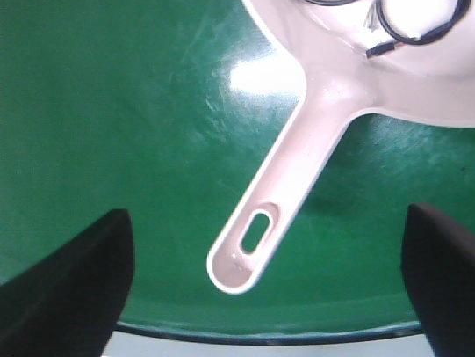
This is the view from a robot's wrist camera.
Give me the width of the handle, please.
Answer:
That'd be about 30mm.
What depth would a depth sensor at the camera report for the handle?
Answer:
The camera is 241mm from the handle.
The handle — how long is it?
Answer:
I'd say 130mm.
